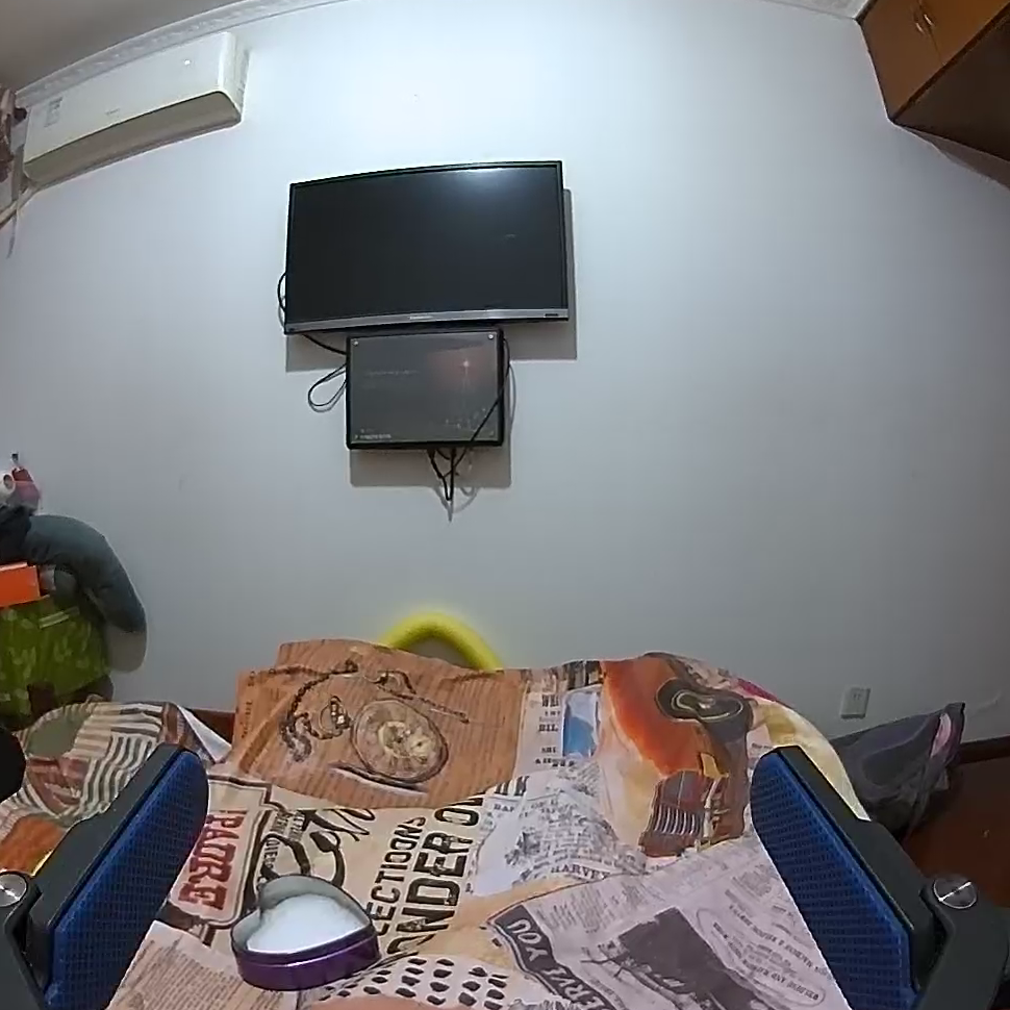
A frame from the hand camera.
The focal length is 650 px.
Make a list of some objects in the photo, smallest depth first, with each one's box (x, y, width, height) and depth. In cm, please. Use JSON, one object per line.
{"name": "purple heart-shaped box", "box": [231, 876, 149, 115], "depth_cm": 36.5}
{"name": "dark gray bag", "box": [833, 703, 131, 134], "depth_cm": 132.2}
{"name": "white air conditioner", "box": [23, 32, 224, 153], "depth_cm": 135.8}
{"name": "black wall-mounted television", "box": [284, 162, 286, 171], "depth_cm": 145.9}
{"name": "small black monitor", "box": [345, 329, 162, 120], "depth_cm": 153.0}
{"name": "yellow curved tube", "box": [378, 611, 126, 60], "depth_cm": 167.7}

